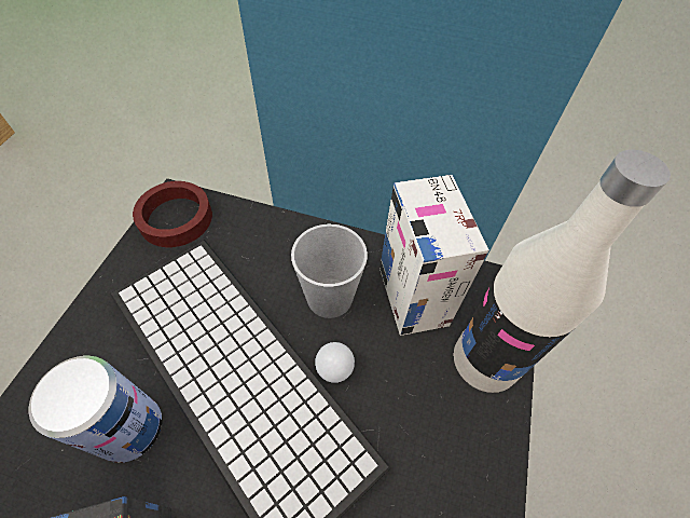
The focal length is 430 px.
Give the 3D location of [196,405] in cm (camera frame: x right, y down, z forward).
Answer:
(-15.3, 15.1, 44.2)

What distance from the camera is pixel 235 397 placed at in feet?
1.466

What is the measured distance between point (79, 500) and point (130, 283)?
0.232m

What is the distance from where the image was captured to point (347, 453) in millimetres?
419

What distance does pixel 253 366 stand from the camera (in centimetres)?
46.9

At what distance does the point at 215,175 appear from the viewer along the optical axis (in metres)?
1.902

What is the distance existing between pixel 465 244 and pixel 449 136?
489 millimetres

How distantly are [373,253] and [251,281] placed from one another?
16.4 centimetres

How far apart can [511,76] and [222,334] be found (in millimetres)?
591

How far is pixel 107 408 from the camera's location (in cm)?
34.0

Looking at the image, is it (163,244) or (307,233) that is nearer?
(307,233)

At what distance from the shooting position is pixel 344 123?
0.865m

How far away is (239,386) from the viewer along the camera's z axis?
1.497 feet

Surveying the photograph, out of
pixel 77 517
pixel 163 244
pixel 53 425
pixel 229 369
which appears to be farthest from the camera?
pixel 163 244

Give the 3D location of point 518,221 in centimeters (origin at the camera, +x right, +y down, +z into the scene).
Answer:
(72.6, -15.6, 179.3)

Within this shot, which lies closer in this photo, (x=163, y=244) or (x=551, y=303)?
(x=551, y=303)

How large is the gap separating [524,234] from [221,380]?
1577 millimetres

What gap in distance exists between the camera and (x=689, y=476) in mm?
1261

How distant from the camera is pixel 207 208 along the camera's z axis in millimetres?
581

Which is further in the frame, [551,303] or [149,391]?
[149,391]

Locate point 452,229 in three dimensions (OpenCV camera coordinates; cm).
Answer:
(10.0, -2.7, 39.6)

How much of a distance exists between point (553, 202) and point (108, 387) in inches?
74.89

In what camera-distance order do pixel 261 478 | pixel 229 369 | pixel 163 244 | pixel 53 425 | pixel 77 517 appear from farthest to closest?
pixel 163 244, pixel 229 369, pixel 261 478, pixel 53 425, pixel 77 517
